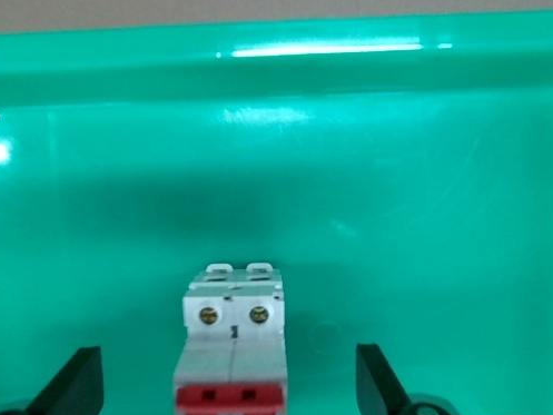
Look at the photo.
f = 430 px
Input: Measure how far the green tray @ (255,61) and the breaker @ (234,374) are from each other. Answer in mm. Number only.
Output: 106
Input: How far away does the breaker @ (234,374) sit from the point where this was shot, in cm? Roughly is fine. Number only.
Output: 13
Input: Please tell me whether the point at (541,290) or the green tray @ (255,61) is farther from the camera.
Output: point at (541,290)
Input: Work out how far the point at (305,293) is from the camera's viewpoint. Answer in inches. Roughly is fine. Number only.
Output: 8
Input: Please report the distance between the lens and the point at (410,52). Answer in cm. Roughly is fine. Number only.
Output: 15
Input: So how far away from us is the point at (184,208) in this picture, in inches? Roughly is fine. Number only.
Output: 7
